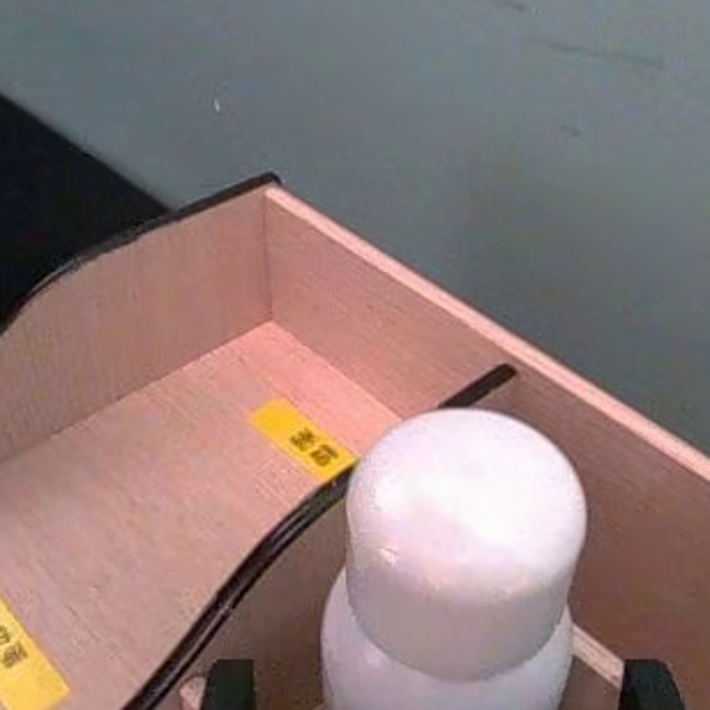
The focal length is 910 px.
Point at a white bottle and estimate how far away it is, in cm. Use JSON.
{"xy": [443, 637], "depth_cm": 13.0}
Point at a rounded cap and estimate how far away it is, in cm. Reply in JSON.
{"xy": [464, 510], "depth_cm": 12.7}
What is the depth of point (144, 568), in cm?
24.8
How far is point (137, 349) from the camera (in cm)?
28.8
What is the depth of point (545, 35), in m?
0.301
